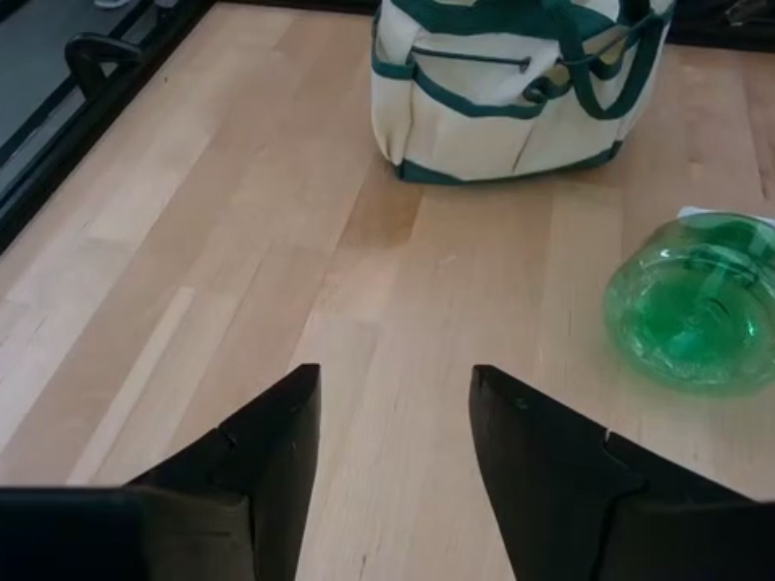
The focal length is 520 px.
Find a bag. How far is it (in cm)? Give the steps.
Location: (514, 78)
Endpoints: (372, 91), (649, 91)
Size in pixels = 649 - 372 = 277 px
Physical size ≈ 17.7 cm
Distance = focal length · physical size / size in pixels = 520 · 17.7 / 277 = 33.2 cm
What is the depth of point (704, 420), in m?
0.282
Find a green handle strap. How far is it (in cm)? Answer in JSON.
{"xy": [651, 25], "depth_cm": 29.4}
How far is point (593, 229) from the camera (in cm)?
36.3
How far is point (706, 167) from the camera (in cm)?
39.0
